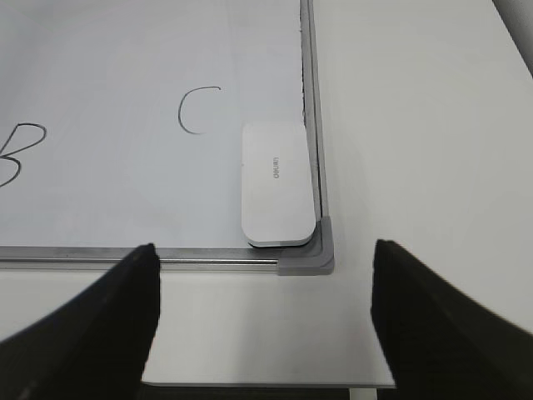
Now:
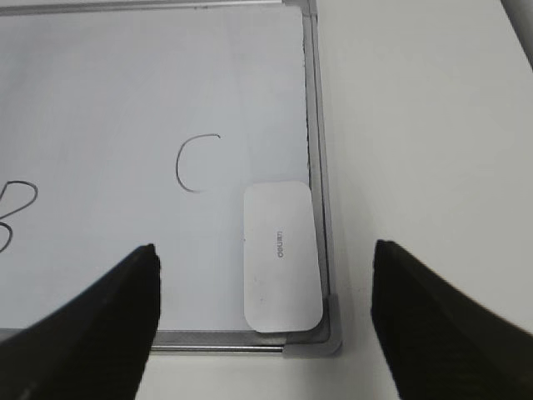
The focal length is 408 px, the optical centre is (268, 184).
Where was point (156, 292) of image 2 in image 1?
on the gripper
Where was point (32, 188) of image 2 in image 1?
[41, 129]
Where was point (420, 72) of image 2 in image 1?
[409, 38]
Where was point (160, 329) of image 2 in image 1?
[160, 247]
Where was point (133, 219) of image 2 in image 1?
[137, 156]
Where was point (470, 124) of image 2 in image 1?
[456, 80]
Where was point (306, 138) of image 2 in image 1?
[302, 91]
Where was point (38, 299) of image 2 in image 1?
[44, 222]
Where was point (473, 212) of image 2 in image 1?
[458, 151]
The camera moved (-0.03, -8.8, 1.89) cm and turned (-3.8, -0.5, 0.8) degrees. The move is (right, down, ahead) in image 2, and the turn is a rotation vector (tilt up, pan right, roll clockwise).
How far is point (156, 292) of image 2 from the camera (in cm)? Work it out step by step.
In image 1: it moves with the camera, so can't triangulate
Depth by eye ≈ 11.6 cm
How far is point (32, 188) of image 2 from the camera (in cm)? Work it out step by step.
In image 1: (41, 129)
Lens distortion: small
Corrected for the turn = (41, 129) rotated by (3.8, 0.5, -0.8) degrees = (42, 105)
Parallax in y = 105 - 188 = -83 px
Pixels from centre = 105 - 184 = -79 px
Depth = (focal length × move down - pixels from centre × move ahead) / parallax = (408 × (-8.8) - (-79) × 1.89) / (-83) = (-3590.4 - (-149.31)) / (-83) = -3441.09 / (-83) = 41.5 cm
